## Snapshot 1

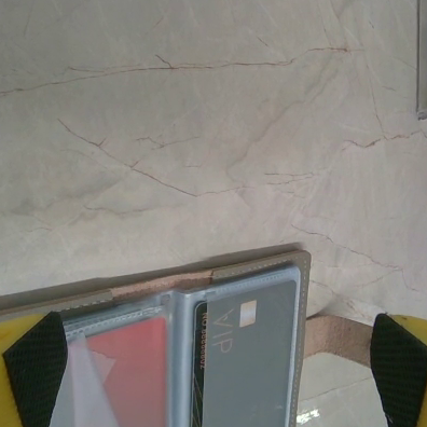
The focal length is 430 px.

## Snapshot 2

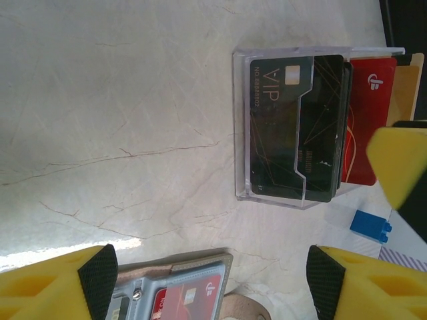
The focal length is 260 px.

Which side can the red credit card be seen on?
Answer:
right
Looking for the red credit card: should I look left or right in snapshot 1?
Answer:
left
